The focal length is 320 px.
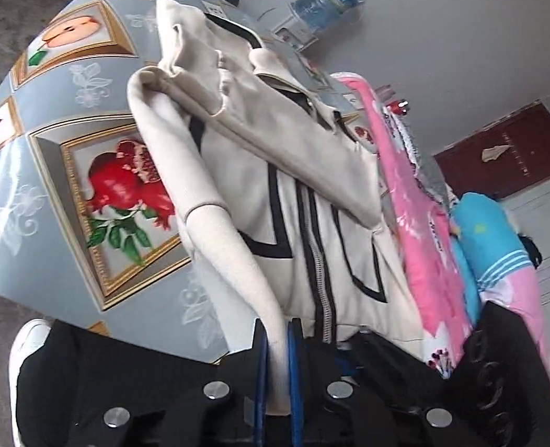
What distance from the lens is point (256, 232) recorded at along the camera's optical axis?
292 mm

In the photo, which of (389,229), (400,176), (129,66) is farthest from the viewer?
(400,176)

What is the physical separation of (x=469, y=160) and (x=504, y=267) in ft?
7.784

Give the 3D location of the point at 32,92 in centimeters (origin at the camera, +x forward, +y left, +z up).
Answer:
(18.9, 19.5, 11.1)

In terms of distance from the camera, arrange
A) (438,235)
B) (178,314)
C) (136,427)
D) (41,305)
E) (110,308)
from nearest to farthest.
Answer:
1. (136,427)
2. (41,305)
3. (110,308)
4. (178,314)
5. (438,235)

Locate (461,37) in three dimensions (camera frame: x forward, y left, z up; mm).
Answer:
(1941, -1473, 1533)

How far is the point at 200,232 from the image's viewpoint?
141 millimetres

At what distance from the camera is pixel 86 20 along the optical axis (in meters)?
0.254

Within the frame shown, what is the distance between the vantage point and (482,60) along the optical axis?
2124 mm

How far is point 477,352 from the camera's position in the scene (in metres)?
0.134

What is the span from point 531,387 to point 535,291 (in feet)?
4.053

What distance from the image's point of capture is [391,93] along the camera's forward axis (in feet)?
4.470

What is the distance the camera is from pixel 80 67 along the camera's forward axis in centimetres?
22.0

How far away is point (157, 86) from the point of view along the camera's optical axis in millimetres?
230

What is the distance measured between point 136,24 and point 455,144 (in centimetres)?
353.0

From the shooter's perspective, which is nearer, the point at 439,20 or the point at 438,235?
the point at 438,235

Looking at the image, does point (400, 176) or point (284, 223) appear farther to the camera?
point (400, 176)

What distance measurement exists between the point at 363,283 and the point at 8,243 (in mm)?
405

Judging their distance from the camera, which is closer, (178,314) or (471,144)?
(178,314)

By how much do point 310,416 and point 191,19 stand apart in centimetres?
44.1

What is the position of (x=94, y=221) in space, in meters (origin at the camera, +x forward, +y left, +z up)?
(0.183, 0.115, 0.003)

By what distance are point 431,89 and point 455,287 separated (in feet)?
7.103

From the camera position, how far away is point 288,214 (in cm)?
34.2
